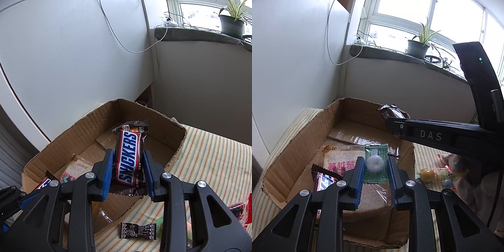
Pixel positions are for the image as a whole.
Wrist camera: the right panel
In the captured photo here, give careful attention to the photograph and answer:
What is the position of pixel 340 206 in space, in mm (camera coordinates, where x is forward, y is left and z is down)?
(64, 23, 51)

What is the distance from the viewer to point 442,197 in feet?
0.203

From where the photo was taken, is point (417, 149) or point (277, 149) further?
point (417, 149)

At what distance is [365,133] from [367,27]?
1362mm

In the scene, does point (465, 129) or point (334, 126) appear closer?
point (465, 129)

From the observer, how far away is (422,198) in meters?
0.061

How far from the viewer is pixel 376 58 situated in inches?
24.81

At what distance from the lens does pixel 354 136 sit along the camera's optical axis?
27.0 centimetres

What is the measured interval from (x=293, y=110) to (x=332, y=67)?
0.332 m

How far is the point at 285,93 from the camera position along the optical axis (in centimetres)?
21.6

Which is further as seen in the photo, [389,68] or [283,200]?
[389,68]

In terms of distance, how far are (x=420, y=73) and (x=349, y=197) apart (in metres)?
0.759

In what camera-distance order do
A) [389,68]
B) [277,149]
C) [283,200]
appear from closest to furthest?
[283,200] < [277,149] < [389,68]

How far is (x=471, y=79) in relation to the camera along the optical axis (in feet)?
0.231

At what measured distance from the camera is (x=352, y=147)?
0.611 ft

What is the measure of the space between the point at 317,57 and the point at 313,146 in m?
0.307

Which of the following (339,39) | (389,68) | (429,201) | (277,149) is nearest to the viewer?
(429,201)

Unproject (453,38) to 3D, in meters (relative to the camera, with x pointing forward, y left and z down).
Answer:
(1.090, -1.003, -1.156)

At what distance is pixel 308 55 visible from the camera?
10.62 inches

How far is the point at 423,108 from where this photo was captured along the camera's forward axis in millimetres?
807

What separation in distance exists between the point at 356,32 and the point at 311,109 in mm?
779

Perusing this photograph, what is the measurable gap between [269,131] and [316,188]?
179mm

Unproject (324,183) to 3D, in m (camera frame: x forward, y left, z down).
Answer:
(0.110, 0.056, 0.060)
